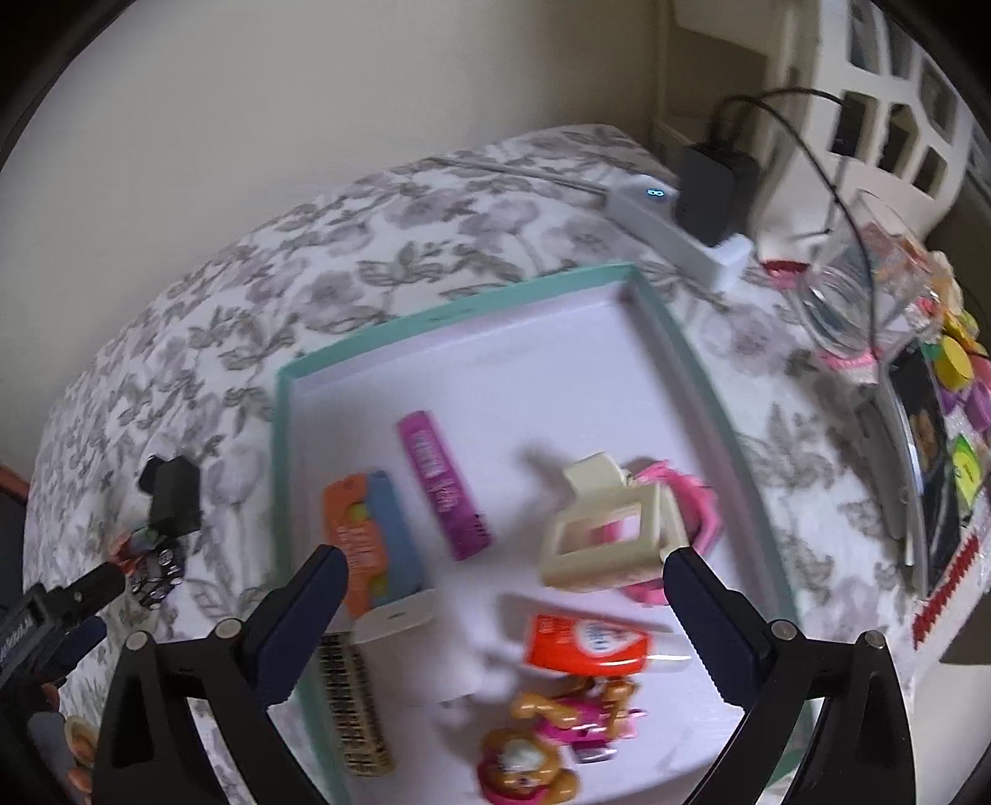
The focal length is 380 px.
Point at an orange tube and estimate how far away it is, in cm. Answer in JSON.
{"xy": [586, 641], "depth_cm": 13.3}
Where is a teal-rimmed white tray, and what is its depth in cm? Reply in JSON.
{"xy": [446, 319], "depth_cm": 21.3}
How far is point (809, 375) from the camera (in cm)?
18.8
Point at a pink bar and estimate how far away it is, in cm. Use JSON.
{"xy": [443, 487], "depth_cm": 18.1}
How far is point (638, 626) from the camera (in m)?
0.151
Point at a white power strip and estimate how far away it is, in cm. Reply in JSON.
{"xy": [676, 233], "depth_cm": 21.6}
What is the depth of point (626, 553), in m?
0.122
